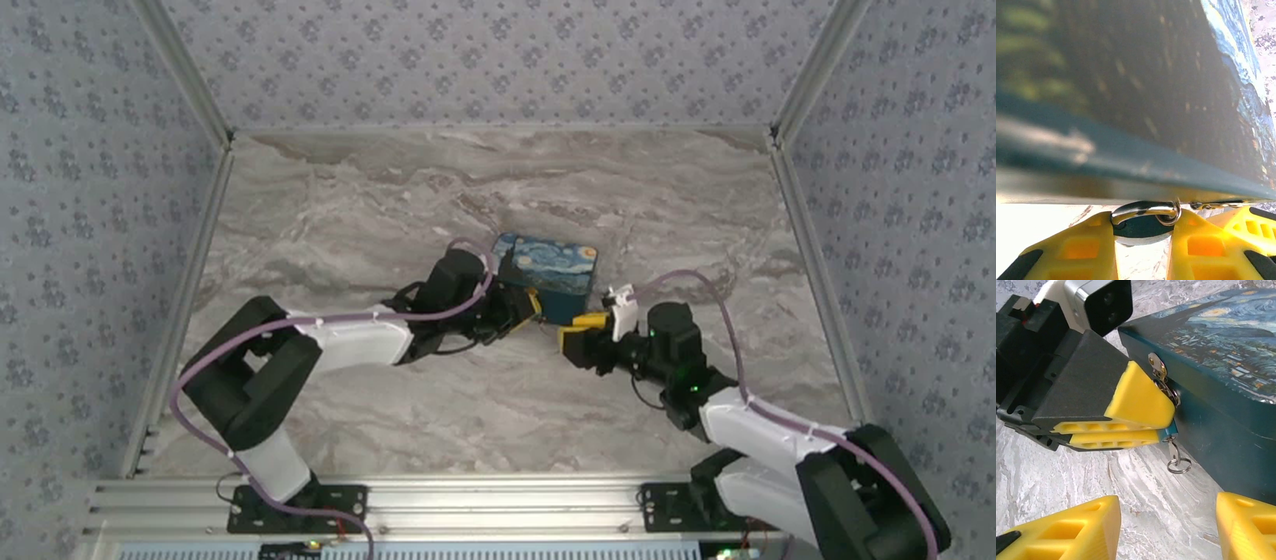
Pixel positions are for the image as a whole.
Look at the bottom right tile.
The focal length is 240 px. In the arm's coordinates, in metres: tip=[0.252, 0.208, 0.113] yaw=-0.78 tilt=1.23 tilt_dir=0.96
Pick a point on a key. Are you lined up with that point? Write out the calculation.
Key: at (1173, 447)
Going straight down, the gripper lands at: (1231, 557)
Error right in the image ≈ -0.008 m
Error up in the image ≈ 0.047 m
Image right, in the arm's axes = (cos(yaw), sin(yaw)) = (cos(-0.78), sin(-0.78)) = (0.711, -0.703)
Image up, in the arm's axes = (-sin(yaw), cos(yaw)) = (0.703, 0.711)
Move = error right × image right + error up × image up = -0.008 × (0.711, -0.703) + 0.047 × (0.703, 0.711) = (0.027, 0.039) m
Goal = tip + move = (0.252, 0.208) + (0.027, 0.039) = (0.279, 0.247) m
Length of the move = √(0.027² + 0.039²) = 0.047 m
Lined up (within 0.02 m)? 0.047 ≥ 0.02, so no
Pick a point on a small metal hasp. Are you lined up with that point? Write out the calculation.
Small metal hasp: at (1155, 365)
Going straight down, the gripper lands at: (1231, 557)
Error right in the image ≈ -0.001 m
Error up in the image ≈ 0.081 m
Image right, in the arm's axes = (cos(yaw), sin(yaw)) = (cos(-0.78), sin(-0.78)) = (0.711, -0.703)
Image up, in the arm's axes = (-sin(yaw), cos(yaw)) = (0.703, 0.711)
Move = error right × image right + error up × image up = -0.001 × (0.711, -0.703) + 0.081 × (0.703, 0.711) = (0.056, 0.058) m
Goal = tip + move = (0.252, 0.208) + (0.056, 0.058) = (0.308, 0.266) m
Length of the move = √(0.056² + 0.058²) = 0.081 m
Lined up (within 0.02 m)? 0.081 ≥ 0.02, so no
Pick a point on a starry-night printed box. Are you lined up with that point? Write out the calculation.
Starry-night printed box: at (1260, 410)
Going straight down, the gripper lands at: (1231, 557)
Error right in the image ≈ 0.044 m
Error up in the image ≈ 0.017 m
Image right, in the arm's axes = (cos(yaw), sin(yaw)) = (cos(-0.78), sin(-0.78)) = (0.711, -0.703)
Image up, in the arm's axes = (-sin(yaw), cos(yaw)) = (0.703, 0.711)
Move = error right × image right + error up × image up = 0.044 × (0.711, -0.703) + 0.017 × (0.703, 0.711) = (0.043, -0.019) m
Goal = tip + move = (0.252, 0.208) + (0.043, -0.019) = (0.295, 0.189) m
Length of the move = √(0.043² + (-0.019)²) = 0.047 m
Lined up (within 0.02 m)? 0.047 ≥ 0.02, so no
